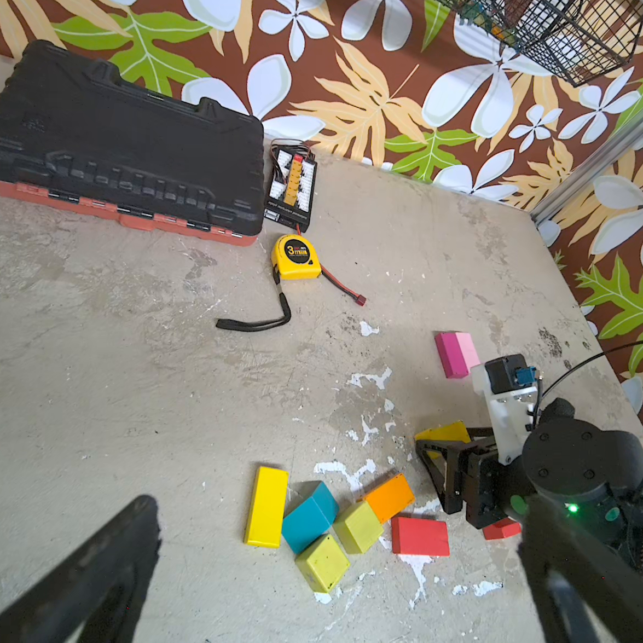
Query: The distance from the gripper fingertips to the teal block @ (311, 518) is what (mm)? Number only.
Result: 263
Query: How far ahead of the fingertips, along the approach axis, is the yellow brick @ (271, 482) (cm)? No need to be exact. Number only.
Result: 17
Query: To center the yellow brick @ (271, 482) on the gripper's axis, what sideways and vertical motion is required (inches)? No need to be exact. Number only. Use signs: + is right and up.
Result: [-2, -8]
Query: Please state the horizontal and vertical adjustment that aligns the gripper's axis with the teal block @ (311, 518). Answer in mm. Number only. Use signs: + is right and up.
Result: [-23, -213]
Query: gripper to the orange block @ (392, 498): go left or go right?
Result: right
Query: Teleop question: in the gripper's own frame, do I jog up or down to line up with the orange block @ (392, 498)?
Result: down
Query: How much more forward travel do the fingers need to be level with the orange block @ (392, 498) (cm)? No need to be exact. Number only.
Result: 19
